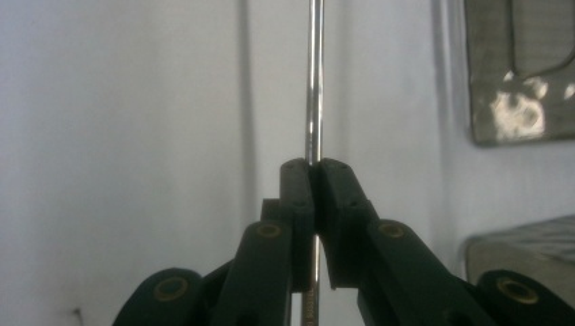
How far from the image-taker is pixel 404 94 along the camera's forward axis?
0.178 m

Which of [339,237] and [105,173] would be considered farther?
[105,173]

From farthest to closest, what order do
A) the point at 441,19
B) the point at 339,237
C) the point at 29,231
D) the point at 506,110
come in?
the point at 441,19, the point at 506,110, the point at 29,231, the point at 339,237

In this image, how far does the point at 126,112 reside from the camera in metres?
0.144

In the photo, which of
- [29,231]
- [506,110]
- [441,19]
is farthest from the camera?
[441,19]

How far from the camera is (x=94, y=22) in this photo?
0.465 ft

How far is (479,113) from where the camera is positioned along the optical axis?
178mm

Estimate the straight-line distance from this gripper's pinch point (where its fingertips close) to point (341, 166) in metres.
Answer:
0.023

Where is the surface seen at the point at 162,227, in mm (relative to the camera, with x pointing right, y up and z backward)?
(-63, -32, -147)

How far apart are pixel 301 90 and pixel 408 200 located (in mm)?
92

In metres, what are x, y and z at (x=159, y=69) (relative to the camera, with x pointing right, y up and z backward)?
(-0.064, 0.047, -0.148)

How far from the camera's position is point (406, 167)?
0.582ft

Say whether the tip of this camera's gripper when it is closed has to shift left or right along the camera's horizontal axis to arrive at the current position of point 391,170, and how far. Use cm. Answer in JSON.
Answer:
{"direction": "right", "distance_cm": 5.3}

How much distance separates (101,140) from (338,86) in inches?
4.99

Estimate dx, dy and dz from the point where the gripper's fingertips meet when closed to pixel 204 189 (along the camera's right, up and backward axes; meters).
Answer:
(-0.052, -0.007, -0.040)

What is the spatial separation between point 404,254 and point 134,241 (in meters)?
0.131

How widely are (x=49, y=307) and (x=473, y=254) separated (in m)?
0.226

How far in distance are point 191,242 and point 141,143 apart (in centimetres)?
5.6

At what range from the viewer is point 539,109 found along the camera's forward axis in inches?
5.68

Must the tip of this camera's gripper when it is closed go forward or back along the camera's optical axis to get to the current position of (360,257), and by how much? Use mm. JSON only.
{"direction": "back", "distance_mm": 40}

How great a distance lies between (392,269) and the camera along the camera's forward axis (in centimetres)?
5.6

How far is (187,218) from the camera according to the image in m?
0.150

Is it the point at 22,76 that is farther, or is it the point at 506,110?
the point at 506,110

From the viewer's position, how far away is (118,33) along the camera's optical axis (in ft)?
0.472

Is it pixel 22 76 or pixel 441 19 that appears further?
pixel 441 19

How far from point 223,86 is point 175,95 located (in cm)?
2.4

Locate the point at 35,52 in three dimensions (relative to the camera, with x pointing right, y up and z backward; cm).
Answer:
(-11.7, 5.1, -13.6)
